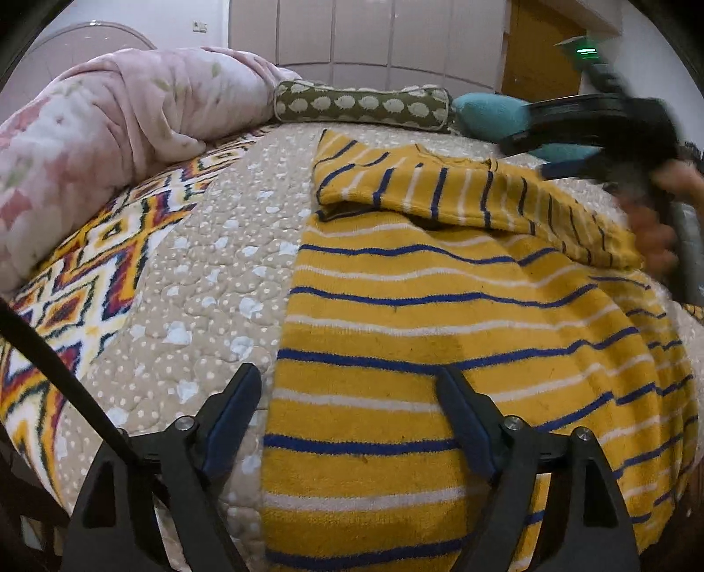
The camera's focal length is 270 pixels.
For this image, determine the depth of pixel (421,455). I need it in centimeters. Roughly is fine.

8 centimeters.

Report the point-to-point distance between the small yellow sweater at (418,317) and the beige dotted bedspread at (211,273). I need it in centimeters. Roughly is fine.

13 centimeters.

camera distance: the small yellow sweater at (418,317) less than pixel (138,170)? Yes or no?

Yes.

